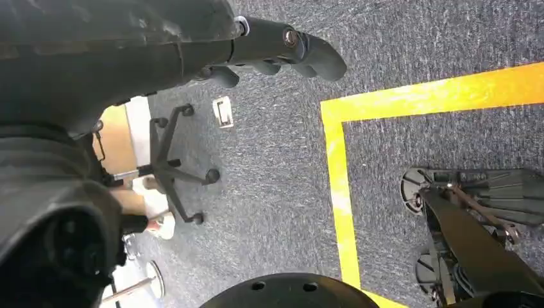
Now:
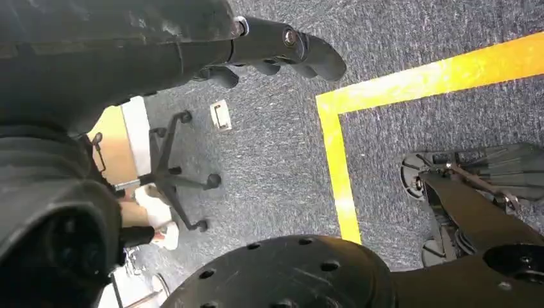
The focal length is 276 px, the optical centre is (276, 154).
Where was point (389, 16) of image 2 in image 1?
[400, 28]
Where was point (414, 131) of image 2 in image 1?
[417, 146]
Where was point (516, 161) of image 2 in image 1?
[516, 186]
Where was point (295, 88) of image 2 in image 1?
[300, 92]
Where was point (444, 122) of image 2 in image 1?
[448, 140]
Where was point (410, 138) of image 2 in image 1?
[413, 152]
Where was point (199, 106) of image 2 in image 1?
[202, 100]
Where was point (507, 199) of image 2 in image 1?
[507, 232]
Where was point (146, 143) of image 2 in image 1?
[147, 133]
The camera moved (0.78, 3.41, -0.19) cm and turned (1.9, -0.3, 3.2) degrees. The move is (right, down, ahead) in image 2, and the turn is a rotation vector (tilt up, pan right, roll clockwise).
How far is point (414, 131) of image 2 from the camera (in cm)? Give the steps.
Same point in image 1: (417, 146)
Lens distortion: small
Without the rotation = (417, 146) rotated by (-1.9, 0.3, -3.2) degrees = (418, 147)
Disparity in y = 147 − 131 = 16 px
Pixels from centre = 147 − 154 = -7 px
Depth = (focal length × move down − pixels from centre × move ahead) ÷ disparity = (276 × 3.41 − (-7) × (-0.19)) ÷ 16 = (941.16 − 1.33) ÷ 16 = 939.83 ÷ 16 = 58.7 cm
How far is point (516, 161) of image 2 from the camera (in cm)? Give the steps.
Same point in image 1: (516, 186)
Lens distortion: small
Without the rotation = (516, 186) rotated by (-1.9, 0.3, -3.2) degrees = (521, 182)
Disparity in y = 182 − 161 = 21 px
Pixels from centre = 182 − 154 = 28 px
Depth = (focal length × move down − pixels from centre × move ahead) ÷ disparity = (276 × 3.41 − 28 × (-0.19)) ÷ 21 = (941.16 − (-5.32)) ÷ 21 = 946.48 ÷ 21 = 45.1 cm
